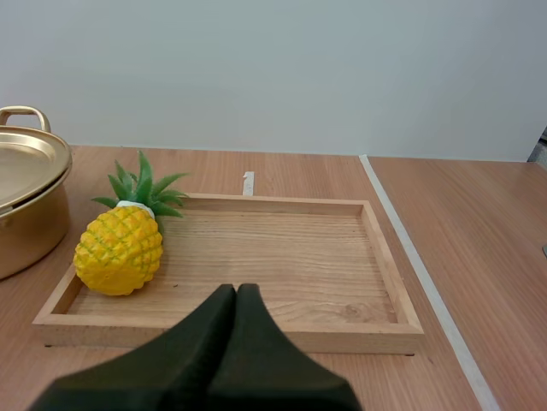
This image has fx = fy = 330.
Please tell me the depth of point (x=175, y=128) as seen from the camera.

455 millimetres

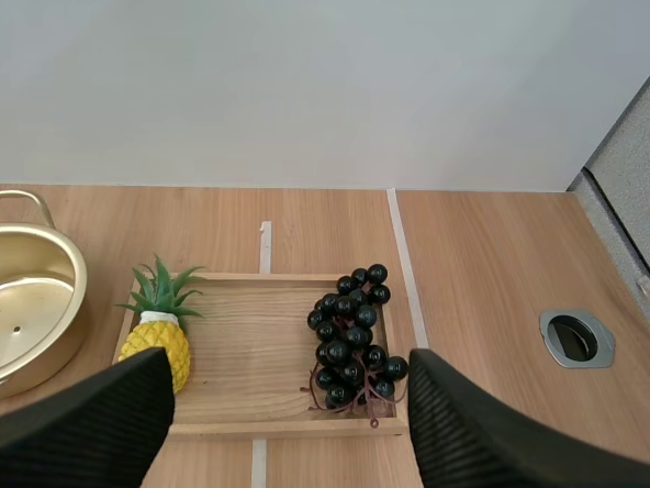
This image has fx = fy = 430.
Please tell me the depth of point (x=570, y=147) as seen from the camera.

523 millimetres

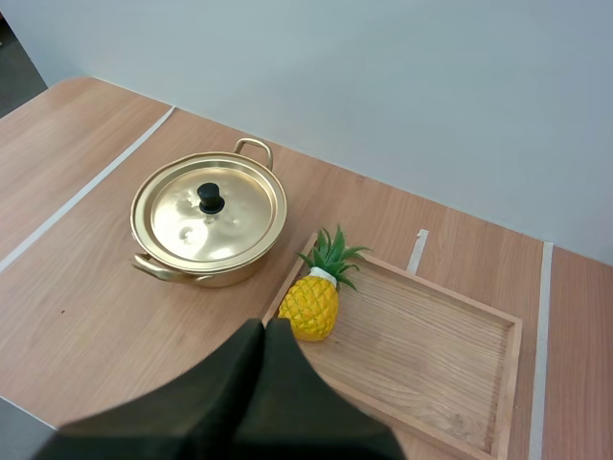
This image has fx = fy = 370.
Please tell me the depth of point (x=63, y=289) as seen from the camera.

421 millimetres

